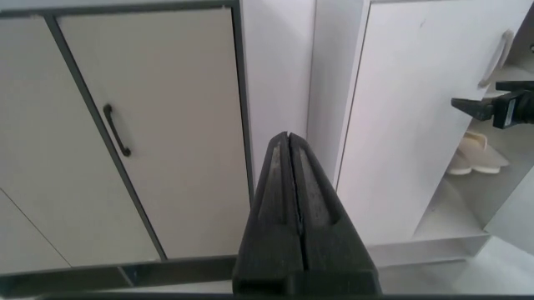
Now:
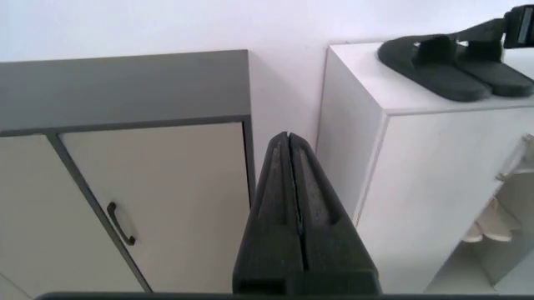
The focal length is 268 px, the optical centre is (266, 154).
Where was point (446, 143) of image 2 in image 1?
[429, 41]
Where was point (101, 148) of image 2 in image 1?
[97, 37]
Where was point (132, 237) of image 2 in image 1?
[127, 149]
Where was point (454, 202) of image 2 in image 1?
[439, 117]
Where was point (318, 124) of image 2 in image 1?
[311, 65]
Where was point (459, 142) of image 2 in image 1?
[441, 40]
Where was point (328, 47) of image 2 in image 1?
out of view
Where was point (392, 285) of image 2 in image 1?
[384, 222]
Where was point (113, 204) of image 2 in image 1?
[108, 106]
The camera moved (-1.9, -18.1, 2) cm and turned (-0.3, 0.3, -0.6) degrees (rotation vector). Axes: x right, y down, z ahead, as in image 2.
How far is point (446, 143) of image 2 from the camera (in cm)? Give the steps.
In image 1: (429, 41)
Lens distortion: small
Corrected for the turn = (429, 41) rotated by (0.3, -0.3, 0.6) degrees = (429, 41)
Disparity in y = 41 - 143 = -102 px
Pixels from centre = 41 - 154 = -113 px
Depth = (focal length * move down - pixels from centre * move ahead) / disparity = (268 * (-18.1) - (-113) * 2) / (-102) = (-4850.8 - (-226)) / (-102) = -4624.8 / (-102) = 45.3 cm
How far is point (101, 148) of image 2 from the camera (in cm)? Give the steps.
In image 1: (97, 37)
Lens distortion: small
Corrected for the turn = (97, 37) rotated by (0.3, -0.3, 0.6) degrees = (96, 33)
Disparity in y = 33 - 148 = -115 px
Pixels from centre = 33 - 154 = -121 px
Depth = (focal length * move down - pixels from centre * move ahead) / disparity = (268 * (-18.1) - (-121) * 2) / (-115) = (-4850.8 - (-242)) / (-115) = -4608.8 / (-115) = 40.1 cm
